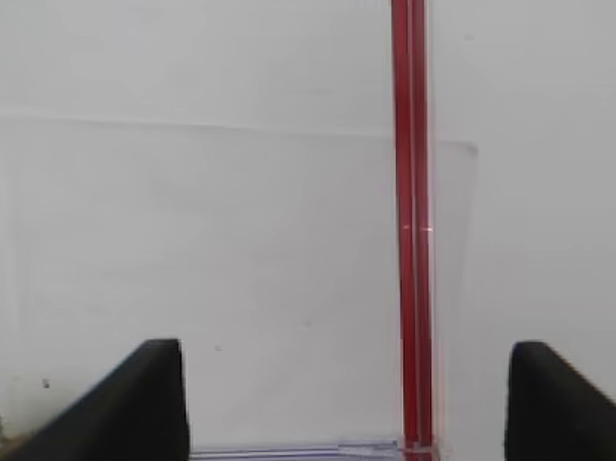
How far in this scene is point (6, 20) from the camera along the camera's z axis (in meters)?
0.231

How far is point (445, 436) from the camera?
0.872ft

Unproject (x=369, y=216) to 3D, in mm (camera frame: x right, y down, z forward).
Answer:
(21, -5, 241)

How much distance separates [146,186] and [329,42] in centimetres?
7.7

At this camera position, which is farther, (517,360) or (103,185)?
(103,185)

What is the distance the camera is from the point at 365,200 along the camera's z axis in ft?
0.786

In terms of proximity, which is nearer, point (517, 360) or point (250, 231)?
point (517, 360)

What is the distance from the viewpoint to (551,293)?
24.5cm

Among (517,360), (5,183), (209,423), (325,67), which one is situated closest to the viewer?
(517,360)

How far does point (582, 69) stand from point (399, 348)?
112 millimetres

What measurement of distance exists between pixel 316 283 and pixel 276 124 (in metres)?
0.057

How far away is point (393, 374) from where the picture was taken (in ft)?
0.850

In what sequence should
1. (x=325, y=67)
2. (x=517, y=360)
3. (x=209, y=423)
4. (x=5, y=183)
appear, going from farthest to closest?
(x=209, y=423) > (x=5, y=183) > (x=325, y=67) > (x=517, y=360)

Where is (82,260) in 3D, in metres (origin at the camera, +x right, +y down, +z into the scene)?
(-0.077, 0.010, 0.255)

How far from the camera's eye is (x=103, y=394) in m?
0.100

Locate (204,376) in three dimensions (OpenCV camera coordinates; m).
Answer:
(-0.037, 0.052, 0.265)

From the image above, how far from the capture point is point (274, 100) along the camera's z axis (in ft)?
0.759

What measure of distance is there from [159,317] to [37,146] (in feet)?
0.231

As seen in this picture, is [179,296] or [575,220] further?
[179,296]

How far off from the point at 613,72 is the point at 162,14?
0.141m

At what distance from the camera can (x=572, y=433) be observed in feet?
0.293

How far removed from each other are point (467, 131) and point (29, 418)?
18.8 cm

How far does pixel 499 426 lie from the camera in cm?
26.3
